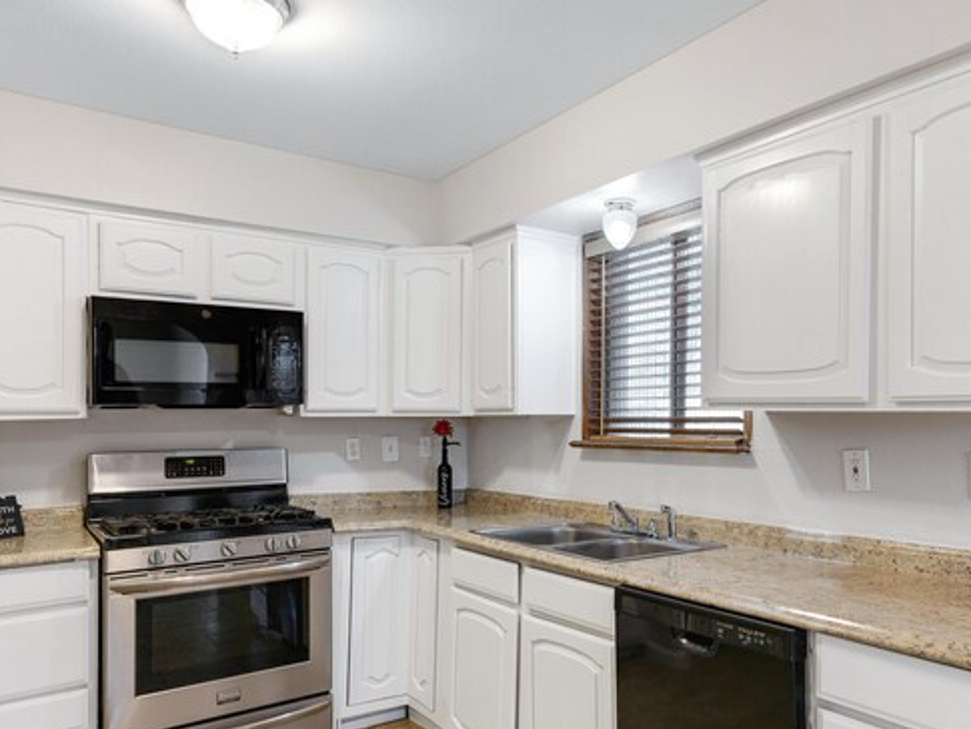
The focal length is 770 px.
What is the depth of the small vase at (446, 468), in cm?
374.8
